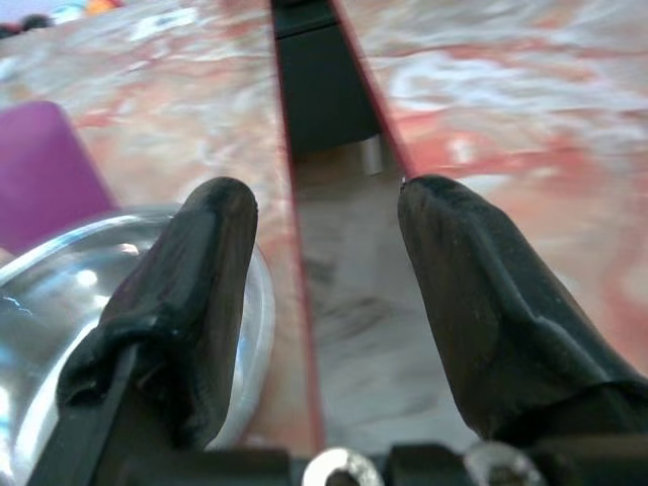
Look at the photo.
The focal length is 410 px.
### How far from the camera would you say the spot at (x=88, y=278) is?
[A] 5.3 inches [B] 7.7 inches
B

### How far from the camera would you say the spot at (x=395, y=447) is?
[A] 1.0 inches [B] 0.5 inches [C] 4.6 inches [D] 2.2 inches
D

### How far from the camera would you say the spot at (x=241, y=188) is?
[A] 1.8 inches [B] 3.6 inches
B

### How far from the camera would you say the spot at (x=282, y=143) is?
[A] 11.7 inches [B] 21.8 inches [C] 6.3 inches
A

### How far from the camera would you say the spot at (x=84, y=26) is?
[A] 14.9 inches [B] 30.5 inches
B

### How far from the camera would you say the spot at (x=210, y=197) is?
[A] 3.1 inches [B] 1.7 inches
A

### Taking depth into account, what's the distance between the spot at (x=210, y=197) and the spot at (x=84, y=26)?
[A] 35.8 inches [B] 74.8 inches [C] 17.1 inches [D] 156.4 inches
A

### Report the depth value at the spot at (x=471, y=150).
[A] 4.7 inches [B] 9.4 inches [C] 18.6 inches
B

